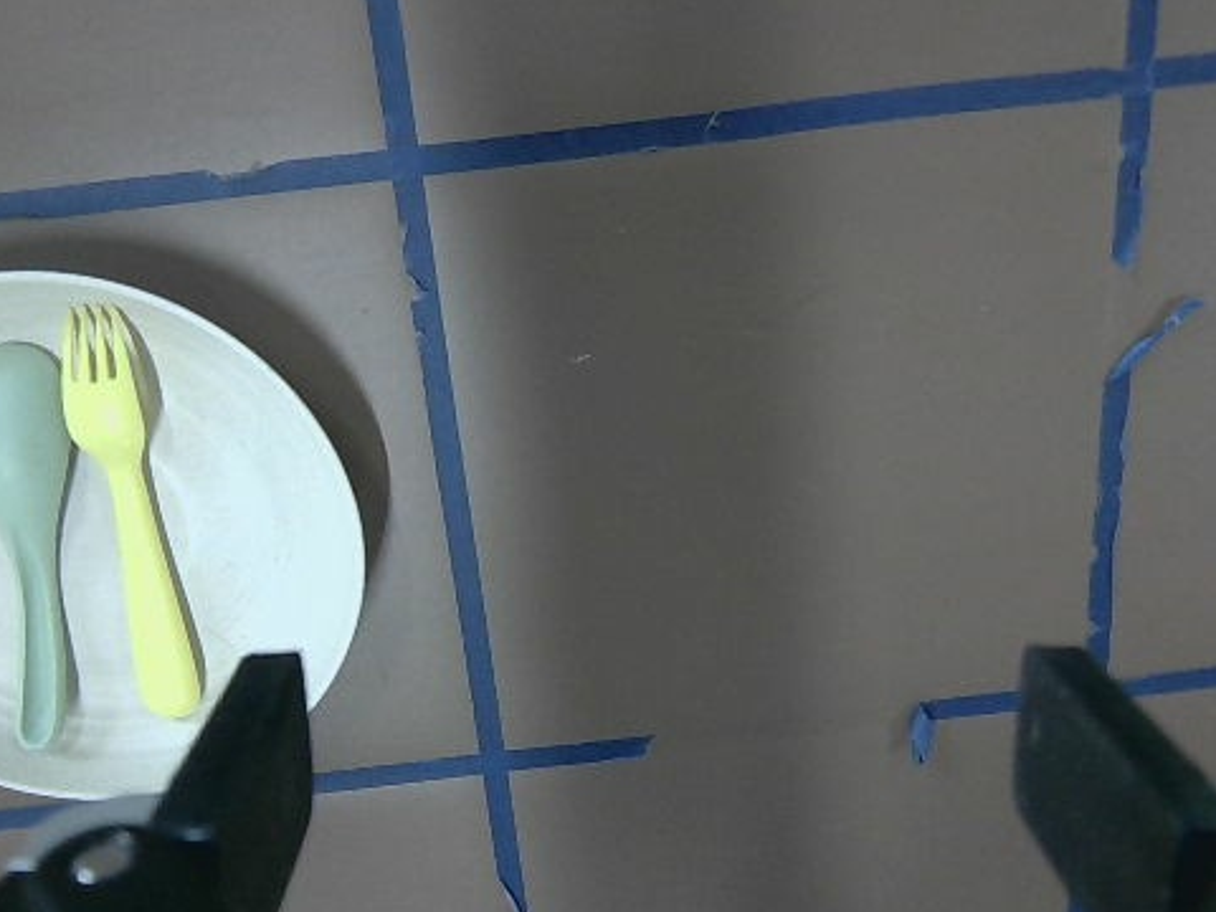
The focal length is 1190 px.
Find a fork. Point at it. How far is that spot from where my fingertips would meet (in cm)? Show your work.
Where the fingertips would meet: at (660, 679), depth: about 15.9 cm
Fork: at (102, 396), depth: about 38.7 cm
Forward = object depth - fingertip depth = 38.7 - 15.9 = 22.8 cm
Right of the fingertips: about -16.6 cm
Down from the fingertips: about -3.7 cm
Total distance = sqrt(forward^2 + right^2 + down^2) = sqrt(22.8^2 + (-16.6)^2 + (-3.7)^2) = 28.4 cm
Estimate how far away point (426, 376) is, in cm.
40.7
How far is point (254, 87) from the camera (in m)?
0.370
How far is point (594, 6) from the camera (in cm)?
36.6
